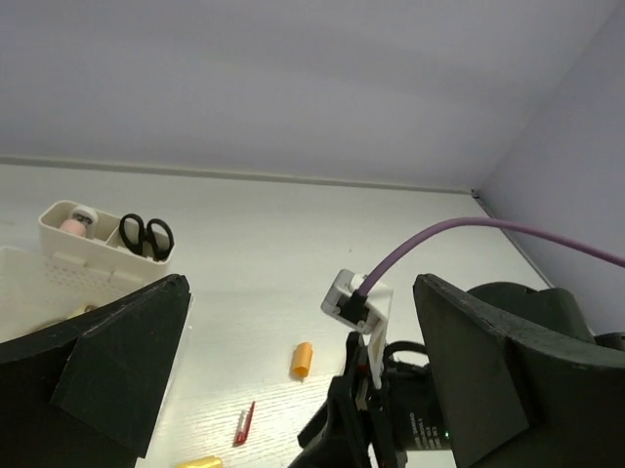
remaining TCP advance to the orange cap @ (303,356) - 11.4cm
